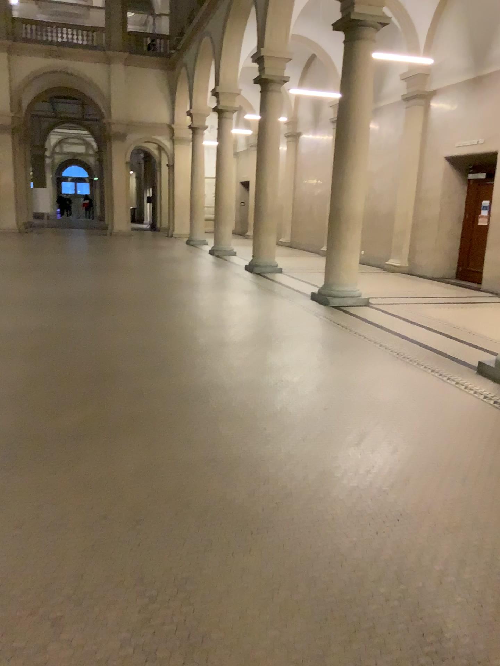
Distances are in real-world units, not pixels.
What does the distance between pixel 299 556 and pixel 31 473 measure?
1571 millimetres

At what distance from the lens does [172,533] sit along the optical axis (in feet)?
8.41

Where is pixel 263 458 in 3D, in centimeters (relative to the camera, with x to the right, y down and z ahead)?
(9, 81, 338)

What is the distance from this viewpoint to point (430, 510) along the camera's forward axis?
2859 millimetres

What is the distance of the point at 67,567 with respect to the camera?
229 centimetres

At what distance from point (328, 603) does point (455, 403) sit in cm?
274

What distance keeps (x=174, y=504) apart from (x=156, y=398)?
5.20 ft

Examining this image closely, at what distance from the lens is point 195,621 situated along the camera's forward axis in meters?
2.02

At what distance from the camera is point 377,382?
16.1 feet

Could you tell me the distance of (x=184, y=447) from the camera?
348cm

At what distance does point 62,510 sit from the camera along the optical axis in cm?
271

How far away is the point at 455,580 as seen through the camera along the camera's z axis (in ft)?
7.60

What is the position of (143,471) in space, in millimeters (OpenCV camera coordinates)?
(-601, 826, 3143)

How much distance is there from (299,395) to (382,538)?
199cm

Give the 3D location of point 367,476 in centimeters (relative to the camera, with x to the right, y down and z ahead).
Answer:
(68, 87, 319)

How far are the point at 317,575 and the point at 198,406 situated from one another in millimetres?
2056

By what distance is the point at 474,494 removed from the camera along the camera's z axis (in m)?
3.04

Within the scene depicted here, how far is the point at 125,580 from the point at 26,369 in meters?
2.99
